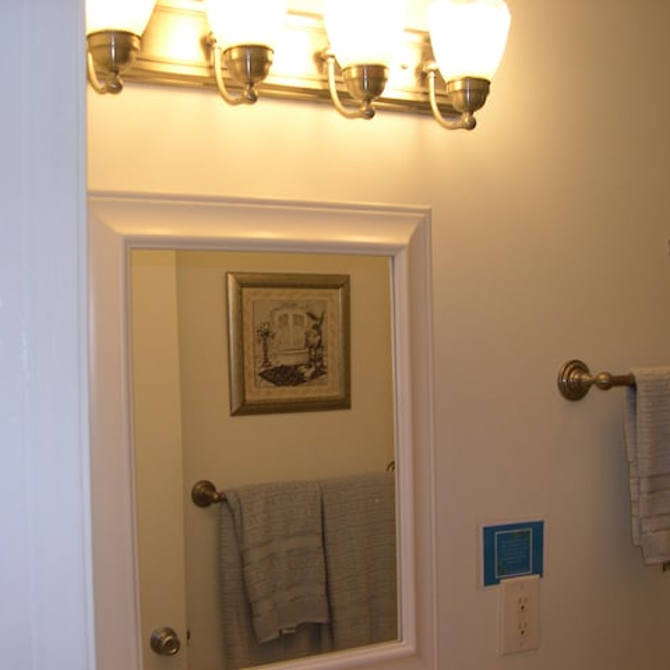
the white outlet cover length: 0.4 ft
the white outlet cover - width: 0.2 ft
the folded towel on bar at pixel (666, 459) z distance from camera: 6.3 ft
